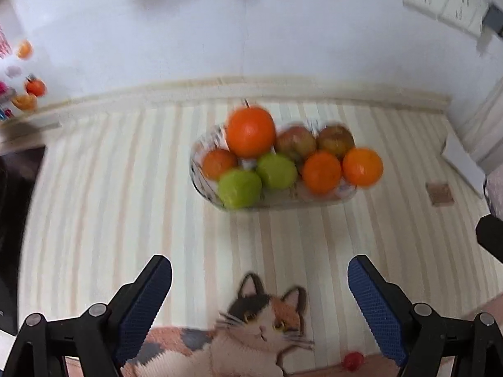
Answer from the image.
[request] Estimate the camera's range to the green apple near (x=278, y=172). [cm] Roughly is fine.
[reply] I'd estimate 35 centimeters.
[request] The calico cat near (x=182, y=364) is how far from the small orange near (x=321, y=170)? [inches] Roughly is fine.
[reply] About 13 inches.
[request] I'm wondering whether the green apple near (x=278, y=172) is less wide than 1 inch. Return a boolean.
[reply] false
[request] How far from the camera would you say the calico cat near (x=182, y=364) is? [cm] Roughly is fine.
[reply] The calico cat near (x=182, y=364) sits about 27 centimeters away.
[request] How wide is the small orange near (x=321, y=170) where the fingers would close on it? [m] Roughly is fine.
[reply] That'd be about 0.06 meters.
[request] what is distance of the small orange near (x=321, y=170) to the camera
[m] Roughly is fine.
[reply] The small orange near (x=321, y=170) sits about 0.35 meters away.
